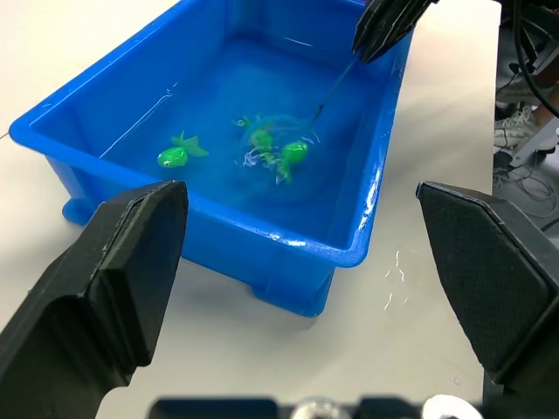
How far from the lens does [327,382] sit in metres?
0.20

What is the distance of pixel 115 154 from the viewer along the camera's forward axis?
9.55 inches

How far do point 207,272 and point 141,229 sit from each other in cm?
16.6

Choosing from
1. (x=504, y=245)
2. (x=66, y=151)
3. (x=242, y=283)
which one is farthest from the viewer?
(x=242, y=283)

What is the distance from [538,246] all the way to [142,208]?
75mm

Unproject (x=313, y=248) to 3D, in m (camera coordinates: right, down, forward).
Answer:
(0.017, 0.019, 0.161)

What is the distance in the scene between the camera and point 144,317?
0.215ft

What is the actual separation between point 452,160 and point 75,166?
0.32 meters

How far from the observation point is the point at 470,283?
74mm

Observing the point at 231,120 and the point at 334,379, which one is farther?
the point at 231,120

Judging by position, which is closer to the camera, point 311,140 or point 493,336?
point 493,336

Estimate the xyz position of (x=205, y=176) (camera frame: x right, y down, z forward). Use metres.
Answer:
(-0.052, -0.023, 0.247)

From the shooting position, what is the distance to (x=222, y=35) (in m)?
0.34

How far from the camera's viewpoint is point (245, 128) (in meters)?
0.28

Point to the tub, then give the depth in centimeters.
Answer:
(349, 254), 16.3 centimeters

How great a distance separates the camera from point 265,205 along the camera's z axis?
9.65 inches

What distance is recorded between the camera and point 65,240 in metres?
0.21

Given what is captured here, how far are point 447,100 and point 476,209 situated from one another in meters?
0.39
